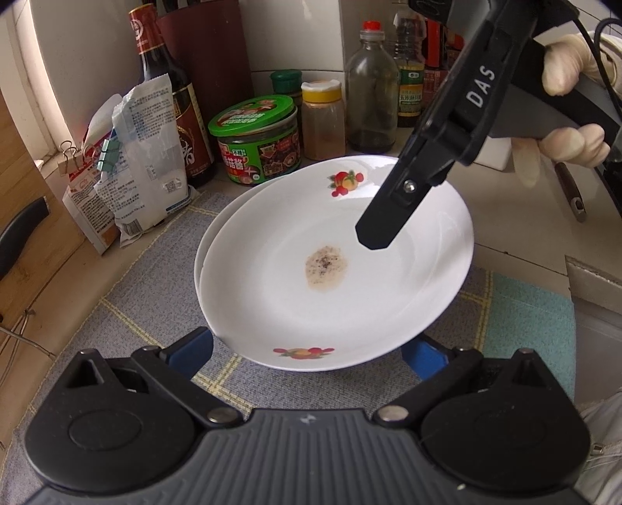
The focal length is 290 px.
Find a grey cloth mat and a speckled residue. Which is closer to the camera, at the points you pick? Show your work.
Grey cloth mat: pixel (128, 280), depth ≈ 24.7 cm
Speckled residue: pixel (325, 266), depth ≈ 18.9 cm
Compare the depths: 18.9 < 24.7
Closer: speckled residue
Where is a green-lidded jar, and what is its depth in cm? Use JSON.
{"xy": [253, 140], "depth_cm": 28.0}
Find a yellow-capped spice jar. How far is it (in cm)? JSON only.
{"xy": [323, 117], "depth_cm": 31.0}
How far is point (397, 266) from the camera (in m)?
0.172
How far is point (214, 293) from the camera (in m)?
0.163
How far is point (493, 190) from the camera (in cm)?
29.0
